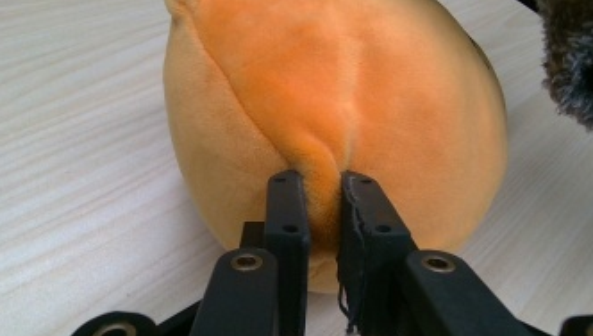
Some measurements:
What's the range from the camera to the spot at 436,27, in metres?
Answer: 0.132
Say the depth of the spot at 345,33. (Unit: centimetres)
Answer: 12.9
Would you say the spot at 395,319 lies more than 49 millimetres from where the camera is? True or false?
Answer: true
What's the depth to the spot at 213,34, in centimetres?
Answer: 11.6
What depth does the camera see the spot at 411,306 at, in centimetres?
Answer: 6.9
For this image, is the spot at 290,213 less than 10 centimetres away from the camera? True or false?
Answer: true
